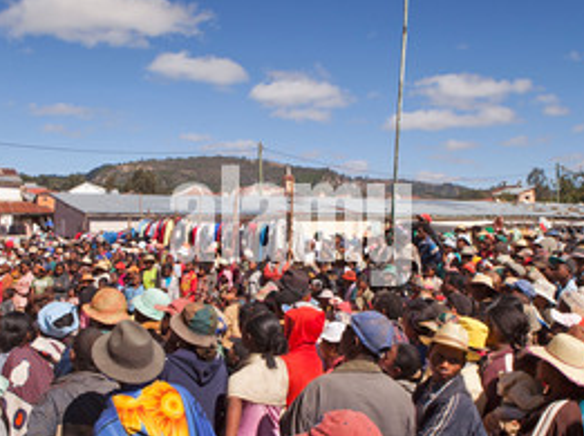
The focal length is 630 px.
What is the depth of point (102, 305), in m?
3.959
